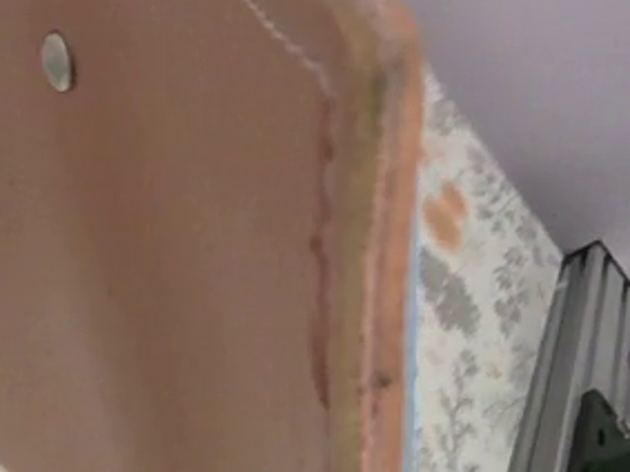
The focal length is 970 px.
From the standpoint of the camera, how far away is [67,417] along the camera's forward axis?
0.16 m

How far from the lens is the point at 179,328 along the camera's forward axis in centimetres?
11.1

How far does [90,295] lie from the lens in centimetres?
13.1

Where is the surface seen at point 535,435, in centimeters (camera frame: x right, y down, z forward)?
(13.4, 12.2, 58.1)

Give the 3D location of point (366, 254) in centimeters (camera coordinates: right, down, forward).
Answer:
(0.4, 0.1, 6.9)

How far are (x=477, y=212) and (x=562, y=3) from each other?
20.4 cm

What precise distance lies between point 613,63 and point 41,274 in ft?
2.31

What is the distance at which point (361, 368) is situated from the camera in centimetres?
7.0

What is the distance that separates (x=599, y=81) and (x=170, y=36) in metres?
0.74

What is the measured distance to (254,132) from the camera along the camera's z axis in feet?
0.27

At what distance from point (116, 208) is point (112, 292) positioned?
16 millimetres

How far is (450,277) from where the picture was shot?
59.8 cm

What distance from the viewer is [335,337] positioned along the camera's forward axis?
71mm

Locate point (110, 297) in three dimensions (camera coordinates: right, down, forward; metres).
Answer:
(-0.026, 0.008, 0.125)

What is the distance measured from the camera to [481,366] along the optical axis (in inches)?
22.67

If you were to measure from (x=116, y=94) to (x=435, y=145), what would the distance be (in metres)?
0.59

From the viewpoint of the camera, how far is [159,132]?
0.321ft
